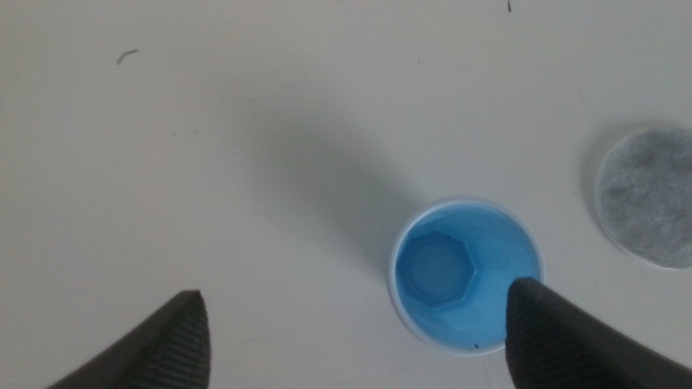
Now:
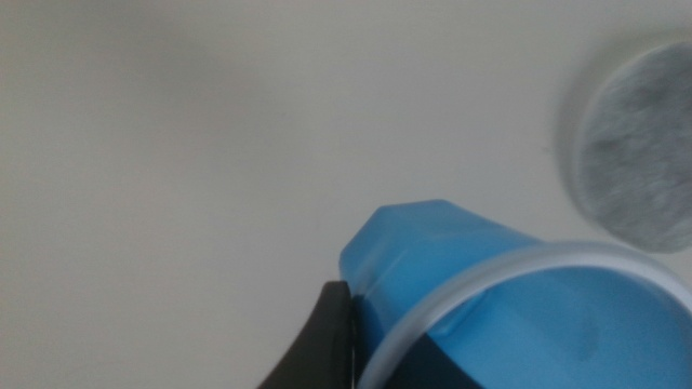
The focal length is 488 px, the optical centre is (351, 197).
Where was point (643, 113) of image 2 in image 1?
[640, 170]
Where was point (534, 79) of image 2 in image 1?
[561, 150]
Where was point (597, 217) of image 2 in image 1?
[620, 242]
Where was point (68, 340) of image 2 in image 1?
[250, 327]
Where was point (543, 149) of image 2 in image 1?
[574, 196]
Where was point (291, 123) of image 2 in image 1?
[403, 180]
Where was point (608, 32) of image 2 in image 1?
[607, 121]
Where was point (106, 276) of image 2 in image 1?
[280, 280]
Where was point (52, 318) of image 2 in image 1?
[242, 310]
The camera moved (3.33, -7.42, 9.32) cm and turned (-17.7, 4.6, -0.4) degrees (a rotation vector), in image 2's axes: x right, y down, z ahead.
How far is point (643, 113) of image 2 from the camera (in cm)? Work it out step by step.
In image 1: (640, 170)
Lens distortion: small
With the camera's turn undone = (640, 170) rotated by (17.7, -4.6, 0.4) degrees = (607, 18)
Parallax in y = 18 − 113 = -95 px
Pixels from centre = 18 − 197 = -179 px
Depth = (focal length × move down − pixels from centre × move ahead) / parallax = (488 × (-7.42) − (-179) × 9.32) / (-95) = (-3620.96 − (-1668.28)) / (-95) = -1952.68 / (-95) = 20.6 cm
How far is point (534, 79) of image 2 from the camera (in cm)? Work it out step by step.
In image 1: (561, 150)
Lens distortion: small
With the camera's turn undone = (561, 150) rotated by (17.7, -4.6, 0.4) degrees = (531, -6)
Parallax in y = -6 − 79 = -85 px
Pixels from centre = -6 − 197 = -203 px
Depth = (focal length × move down − pixels from centre × move ahead) / parallax = (488 × (-7.42) − (-203) × 9.32) / (-85) = (-3620.96 − (-1891.96)) / (-85) = -1729 / (-85) = 20.3 cm
